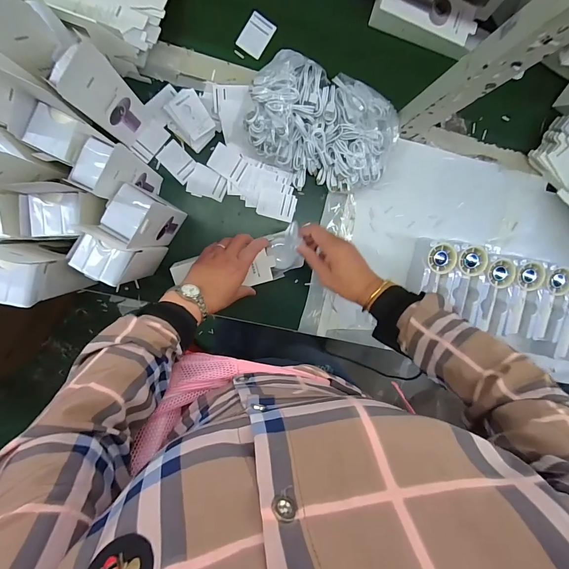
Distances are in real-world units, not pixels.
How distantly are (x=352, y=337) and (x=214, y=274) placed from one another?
32.2 centimetres

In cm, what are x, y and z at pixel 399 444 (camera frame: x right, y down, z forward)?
(6.7, 9.4, 19.4)

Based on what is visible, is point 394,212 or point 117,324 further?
point 394,212

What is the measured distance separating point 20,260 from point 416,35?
71.5 cm

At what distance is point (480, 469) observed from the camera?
0.602 ft

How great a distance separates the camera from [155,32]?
527 millimetres

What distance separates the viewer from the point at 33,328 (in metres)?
1.117

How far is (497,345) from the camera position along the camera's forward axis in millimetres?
357

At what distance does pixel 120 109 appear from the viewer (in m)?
0.478

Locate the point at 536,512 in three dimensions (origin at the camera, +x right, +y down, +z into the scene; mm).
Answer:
(121, 110, 160)

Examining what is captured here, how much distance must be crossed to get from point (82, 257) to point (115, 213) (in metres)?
0.069

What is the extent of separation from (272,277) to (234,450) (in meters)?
0.403

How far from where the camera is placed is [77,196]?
16.44 inches

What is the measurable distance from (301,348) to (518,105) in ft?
2.173

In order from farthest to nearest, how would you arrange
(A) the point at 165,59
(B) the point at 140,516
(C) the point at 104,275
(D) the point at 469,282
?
1. (D) the point at 469,282
2. (A) the point at 165,59
3. (C) the point at 104,275
4. (B) the point at 140,516

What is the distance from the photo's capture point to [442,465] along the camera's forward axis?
18.6cm

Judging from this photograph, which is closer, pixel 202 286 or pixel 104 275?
pixel 104 275

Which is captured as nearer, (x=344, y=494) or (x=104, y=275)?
(x=344, y=494)

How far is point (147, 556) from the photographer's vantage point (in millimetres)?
153

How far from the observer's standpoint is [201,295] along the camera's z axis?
46.2cm

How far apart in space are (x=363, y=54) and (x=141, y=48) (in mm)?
452

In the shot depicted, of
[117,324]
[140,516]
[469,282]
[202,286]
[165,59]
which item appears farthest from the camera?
[469,282]

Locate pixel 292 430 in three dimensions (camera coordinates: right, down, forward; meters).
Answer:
(0.005, 0.091, 0.206)
